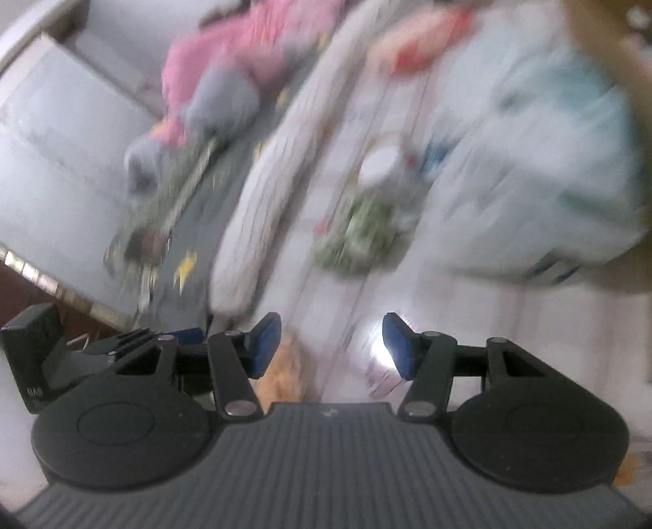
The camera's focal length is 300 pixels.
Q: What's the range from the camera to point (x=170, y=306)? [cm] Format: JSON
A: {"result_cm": 47.2}
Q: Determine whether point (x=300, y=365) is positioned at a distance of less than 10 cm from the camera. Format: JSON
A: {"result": false}
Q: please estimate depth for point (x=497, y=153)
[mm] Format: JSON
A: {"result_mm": 175}
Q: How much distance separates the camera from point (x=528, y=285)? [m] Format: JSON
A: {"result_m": 0.190}
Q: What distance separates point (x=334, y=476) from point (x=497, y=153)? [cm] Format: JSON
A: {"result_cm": 20.3}
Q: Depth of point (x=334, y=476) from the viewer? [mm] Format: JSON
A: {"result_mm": 40}
